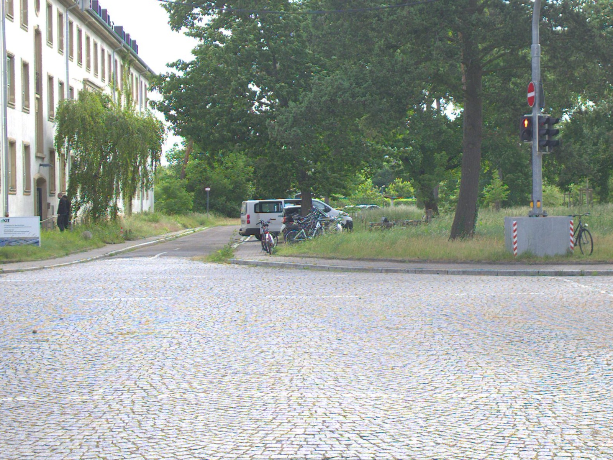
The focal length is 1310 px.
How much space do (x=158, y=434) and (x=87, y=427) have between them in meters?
0.65

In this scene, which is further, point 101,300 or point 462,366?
point 101,300

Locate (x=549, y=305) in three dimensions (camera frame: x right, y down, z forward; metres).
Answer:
(3.56, 1.10, 19.20)

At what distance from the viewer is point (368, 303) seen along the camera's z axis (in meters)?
19.7

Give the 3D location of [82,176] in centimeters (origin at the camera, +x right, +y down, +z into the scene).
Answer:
(-1037, -244, 6094)

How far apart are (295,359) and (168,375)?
1671mm

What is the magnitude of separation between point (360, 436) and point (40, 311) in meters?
11.5

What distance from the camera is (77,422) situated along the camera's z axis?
9.18 m

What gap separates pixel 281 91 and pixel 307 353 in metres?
36.7

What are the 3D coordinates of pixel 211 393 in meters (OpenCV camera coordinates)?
(-0.75, 1.28, 10.36)

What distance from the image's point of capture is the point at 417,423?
29.5 ft

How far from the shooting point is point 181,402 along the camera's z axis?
32.3 ft

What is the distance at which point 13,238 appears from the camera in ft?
138

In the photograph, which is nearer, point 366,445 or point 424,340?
point 366,445

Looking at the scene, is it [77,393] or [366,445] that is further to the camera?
[77,393]

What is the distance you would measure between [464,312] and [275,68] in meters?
36.1

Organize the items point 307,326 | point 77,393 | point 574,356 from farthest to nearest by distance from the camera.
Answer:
point 307,326
point 574,356
point 77,393

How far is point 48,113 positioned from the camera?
58.4 meters

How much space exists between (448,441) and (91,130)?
5358 cm

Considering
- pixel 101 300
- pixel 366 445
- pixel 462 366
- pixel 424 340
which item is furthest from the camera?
pixel 101 300

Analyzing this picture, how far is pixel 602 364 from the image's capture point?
1221 cm

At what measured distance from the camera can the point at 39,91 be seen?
2231 inches

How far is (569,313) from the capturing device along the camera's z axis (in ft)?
58.5
